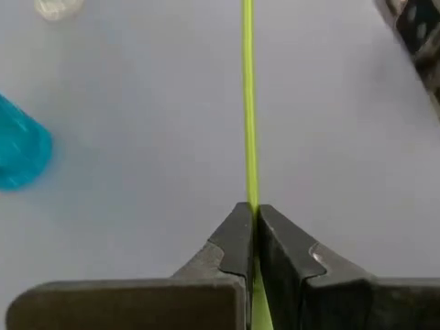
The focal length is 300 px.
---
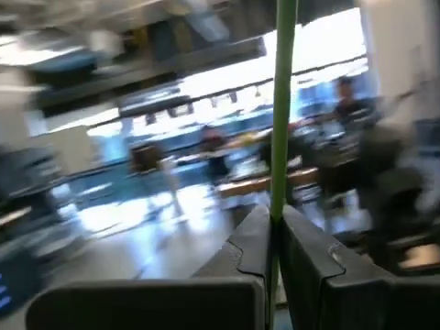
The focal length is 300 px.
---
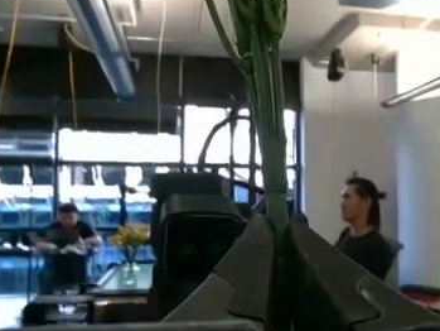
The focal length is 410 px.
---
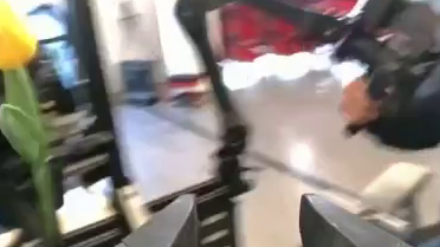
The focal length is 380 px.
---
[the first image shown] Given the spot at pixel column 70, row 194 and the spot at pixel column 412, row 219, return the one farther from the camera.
When the spot at pixel column 70, row 194 and the spot at pixel column 412, row 219 are compared by camera distance, the farther is the spot at pixel column 70, row 194.
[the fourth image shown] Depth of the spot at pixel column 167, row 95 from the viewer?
The spot at pixel column 167, row 95 sits 440.4 cm from the camera.
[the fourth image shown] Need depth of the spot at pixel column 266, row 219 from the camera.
The camera depth at the spot at pixel column 266, row 219 is 210.6 cm.
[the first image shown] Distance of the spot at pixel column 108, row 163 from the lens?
Relative to the camera, the spot at pixel column 108, row 163 sits at a depth of 24.3 cm.
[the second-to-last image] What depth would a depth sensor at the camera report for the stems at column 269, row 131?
The range from the camera to the stems at column 269, row 131 is 10.2 cm.
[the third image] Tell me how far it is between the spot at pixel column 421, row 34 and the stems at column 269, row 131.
The 3D distance between the spot at pixel column 421, row 34 and the stems at column 269, row 131 comes to 459.8 cm.
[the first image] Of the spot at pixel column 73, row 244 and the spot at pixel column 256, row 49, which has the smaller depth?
The spot at pixel column 73, row 244 and the spot at pixel column 256, row 49 differ in depth, and the closer of them is the spot at pixel column 73, row 244.
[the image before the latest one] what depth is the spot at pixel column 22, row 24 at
From where the picture was taken, the spot at pixel column 22, row 24 is about 390.0 cm away.
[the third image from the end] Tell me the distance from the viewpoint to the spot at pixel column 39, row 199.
The z-distance from the camera to the spot at pixel column 39, row 199 is 370.7 cm.
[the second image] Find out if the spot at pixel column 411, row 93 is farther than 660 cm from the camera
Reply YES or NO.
NO.
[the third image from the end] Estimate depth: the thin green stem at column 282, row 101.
The distance between the lens and the thin green stem at column 282, row 101 is 8.8 cm.
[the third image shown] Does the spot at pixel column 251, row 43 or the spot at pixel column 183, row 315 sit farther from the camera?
Of the spot at pixel column 251, row 43 and the spot at pixel column 183, row 315, the one farther from the camera is the spot at pixel column 251, row 43.
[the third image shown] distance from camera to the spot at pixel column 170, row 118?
From the lens, the spot at pixel column 170, row 118 is about 421.6 cm away.
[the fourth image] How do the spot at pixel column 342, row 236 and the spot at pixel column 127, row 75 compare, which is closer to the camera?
Weighing the spot at pixel column 342, row 236 against the spot at pixel column 127, row 75 for camera distance, the nearer is the spot at pixel column 342, row 236.
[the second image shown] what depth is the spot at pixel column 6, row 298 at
The picture puts the spot at pixel column 6, row 298 at a depth of 280.4 cm.
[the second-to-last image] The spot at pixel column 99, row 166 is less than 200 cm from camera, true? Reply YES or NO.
NO.
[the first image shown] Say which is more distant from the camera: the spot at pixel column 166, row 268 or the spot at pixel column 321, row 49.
Seen from the camera, of the spot at pixel column 166, row 268 and the spot at pixel column 321, row 49 the further one is the spot at pixel column 321, row 49.
